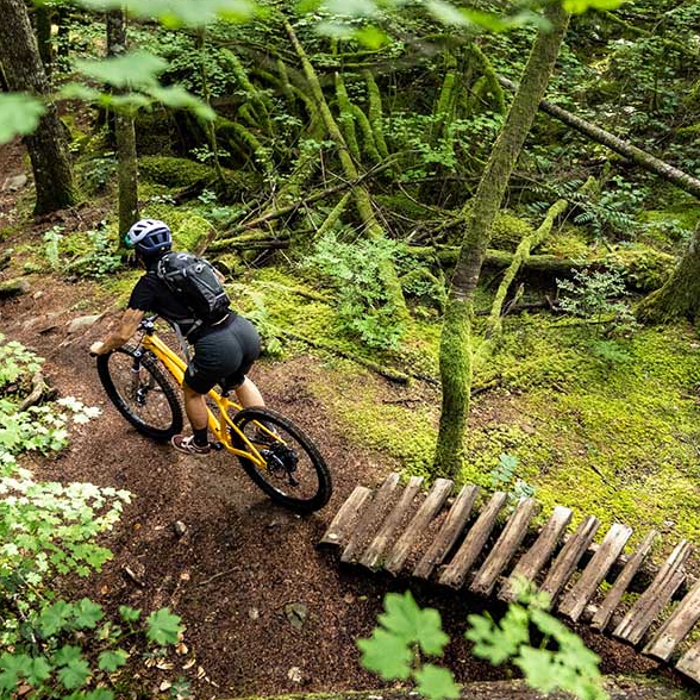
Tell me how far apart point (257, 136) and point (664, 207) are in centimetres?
630

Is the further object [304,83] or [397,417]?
[304,83]

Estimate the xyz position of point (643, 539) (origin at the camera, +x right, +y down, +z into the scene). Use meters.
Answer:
(1.94, 1.25, 4.06)

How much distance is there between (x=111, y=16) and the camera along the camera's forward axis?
22.7 feet

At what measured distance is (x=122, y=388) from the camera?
6.09 meters

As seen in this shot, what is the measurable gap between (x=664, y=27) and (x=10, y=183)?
478 inches

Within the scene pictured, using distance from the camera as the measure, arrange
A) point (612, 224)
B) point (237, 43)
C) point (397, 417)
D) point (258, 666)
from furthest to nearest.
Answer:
point (237, 43)
point (612, 224)
point (397, 417)
point (258, 666)

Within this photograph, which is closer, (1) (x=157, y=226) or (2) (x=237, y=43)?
(1) (x=157, y=226)

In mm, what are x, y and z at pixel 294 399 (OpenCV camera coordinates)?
(-546, 486, 6124)

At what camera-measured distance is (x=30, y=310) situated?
779 centimetres

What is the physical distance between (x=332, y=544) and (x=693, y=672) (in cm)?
236

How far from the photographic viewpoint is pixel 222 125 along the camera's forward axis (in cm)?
1028

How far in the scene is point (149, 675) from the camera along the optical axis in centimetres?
394

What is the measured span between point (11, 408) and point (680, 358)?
19.3ft

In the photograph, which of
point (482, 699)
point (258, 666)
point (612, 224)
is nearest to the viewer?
point (482, 699)

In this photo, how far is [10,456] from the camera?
3.79 meters

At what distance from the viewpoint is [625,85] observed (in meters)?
10.1

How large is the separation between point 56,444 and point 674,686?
3899 millimetres

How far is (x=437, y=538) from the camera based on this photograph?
434cm

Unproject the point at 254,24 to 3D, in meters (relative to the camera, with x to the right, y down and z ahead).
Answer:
(-1.54, -5.24, 9.85)

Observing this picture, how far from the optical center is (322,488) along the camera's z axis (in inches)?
187

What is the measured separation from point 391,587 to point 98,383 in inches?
145
